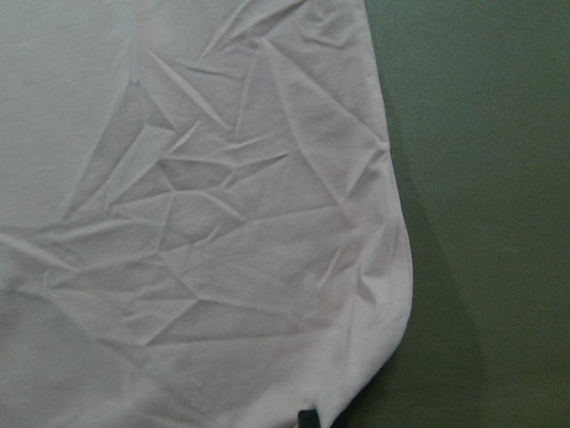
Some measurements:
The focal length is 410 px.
[INFO] the point at [169, 75] depth from viewpoint: 0.193 m.
[INFO] the point at [40, 181] depth from viewpoint: 0.192 m.
[INFO] the point at [44, 85] depth from viewpoint: 0.197 m.
